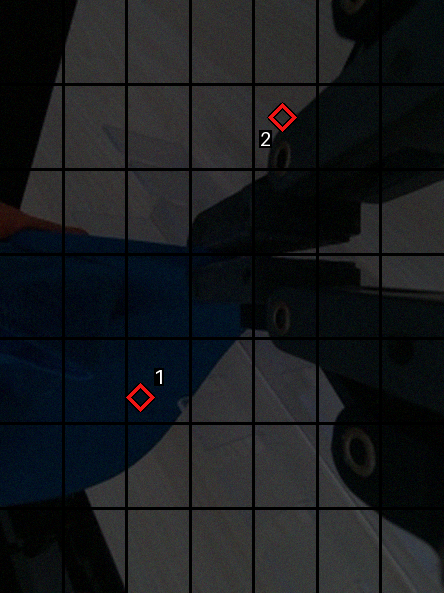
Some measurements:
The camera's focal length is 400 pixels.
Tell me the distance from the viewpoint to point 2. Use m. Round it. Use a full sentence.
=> Measured from the camera, point 2 is 0.23 m away.
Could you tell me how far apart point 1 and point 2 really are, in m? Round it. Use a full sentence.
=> The vector from point 1 to point 2 has a length of 0.17 m.
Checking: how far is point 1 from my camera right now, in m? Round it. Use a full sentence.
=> Along the camera's viewing axis, point 1 is 0.19 m out.
